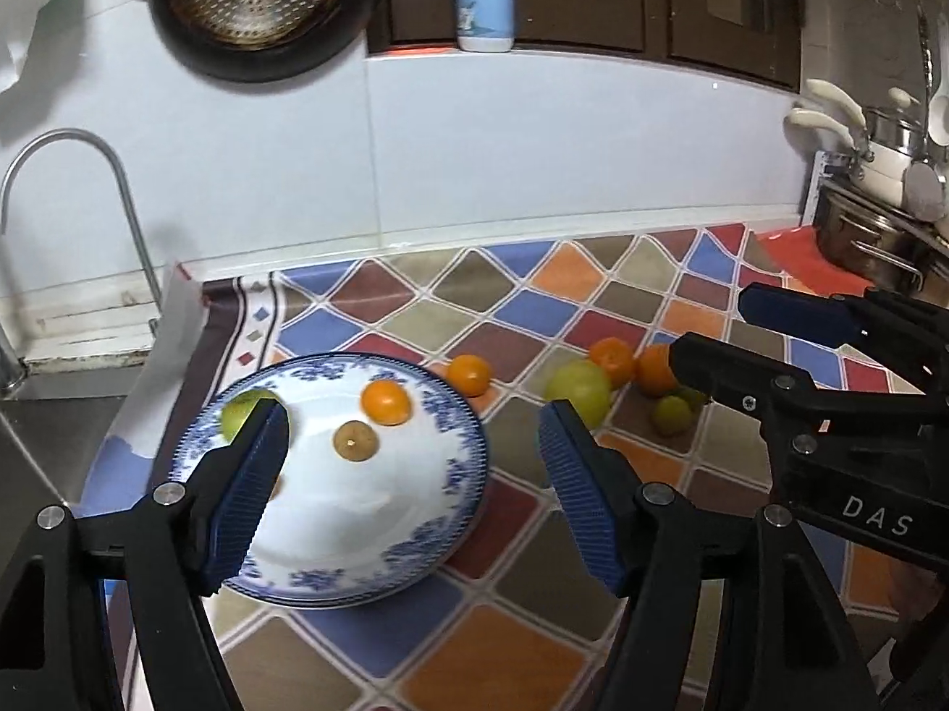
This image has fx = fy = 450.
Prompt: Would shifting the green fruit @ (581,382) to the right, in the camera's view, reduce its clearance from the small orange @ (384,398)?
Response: No

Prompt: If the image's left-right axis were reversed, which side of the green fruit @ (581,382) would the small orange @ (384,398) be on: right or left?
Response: Right

